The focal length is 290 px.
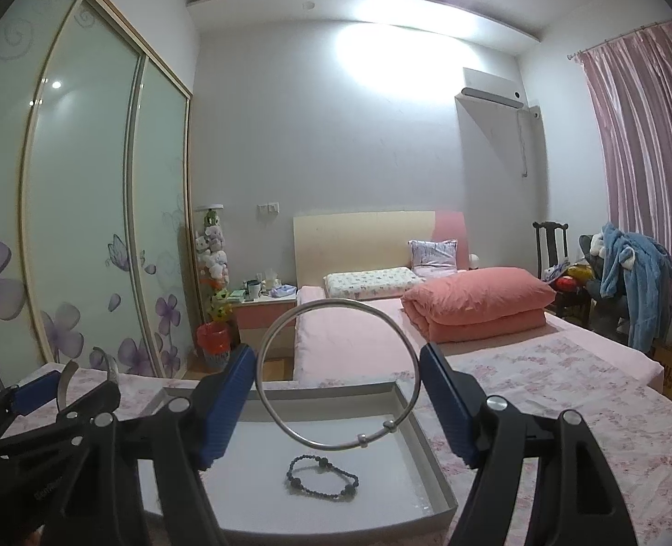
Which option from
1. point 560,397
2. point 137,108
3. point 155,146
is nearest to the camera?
point 560,397

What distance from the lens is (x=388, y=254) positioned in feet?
7.428

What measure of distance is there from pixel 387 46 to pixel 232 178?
192.7cm

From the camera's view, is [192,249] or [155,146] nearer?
[155,146]

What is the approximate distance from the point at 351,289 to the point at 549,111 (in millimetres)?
2825

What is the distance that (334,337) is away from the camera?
4.340ft

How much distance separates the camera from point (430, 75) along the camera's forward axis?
2137 mm

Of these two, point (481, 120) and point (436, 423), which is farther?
point (481, 120)

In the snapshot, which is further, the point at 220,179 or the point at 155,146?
the point at 220,179

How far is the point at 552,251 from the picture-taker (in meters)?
1.999

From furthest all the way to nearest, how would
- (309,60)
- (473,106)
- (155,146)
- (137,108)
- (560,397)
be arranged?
(473,106) → (309,60) → (155,146) → (137,108) → (560,397)

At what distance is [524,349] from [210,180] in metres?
2.361

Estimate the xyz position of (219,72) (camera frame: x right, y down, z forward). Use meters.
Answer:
(-1.065, -1.826, 1.953)

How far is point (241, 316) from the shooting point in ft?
6.458

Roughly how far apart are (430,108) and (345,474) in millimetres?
2745

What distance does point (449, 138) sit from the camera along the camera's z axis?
225.6cm

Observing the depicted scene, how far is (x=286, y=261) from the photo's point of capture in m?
2.273

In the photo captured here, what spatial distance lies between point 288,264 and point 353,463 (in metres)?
2.092

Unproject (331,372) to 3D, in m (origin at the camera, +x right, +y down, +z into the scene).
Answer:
(-0.019, 0.374, 1.023)

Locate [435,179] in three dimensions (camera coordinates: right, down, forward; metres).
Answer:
(0.867, -0.826, 2.296)

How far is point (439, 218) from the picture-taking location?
227.9 centimetres

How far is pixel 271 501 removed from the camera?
7.55 inches

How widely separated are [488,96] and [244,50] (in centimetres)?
237.0
